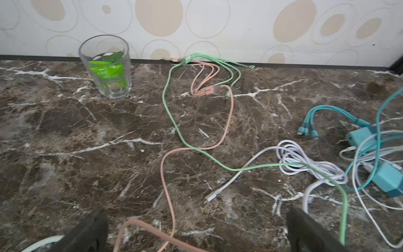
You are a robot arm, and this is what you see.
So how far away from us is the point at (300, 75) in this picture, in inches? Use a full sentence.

The distance from the camera to the point at (300, 75) is 19.4 in.

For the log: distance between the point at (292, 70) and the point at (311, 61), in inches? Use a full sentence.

The estimated distance from the point at (311, 61) to the point at (292, 70) is 4.5 in.

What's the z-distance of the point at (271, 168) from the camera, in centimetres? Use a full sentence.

The camera is separated from the point at (271, 168) by 34.3 cm.

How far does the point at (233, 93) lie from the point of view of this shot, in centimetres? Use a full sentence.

The point at (233, 93) is at a depth of 42.7 cm.

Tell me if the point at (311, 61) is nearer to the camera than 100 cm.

yes

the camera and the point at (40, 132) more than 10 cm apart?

yes

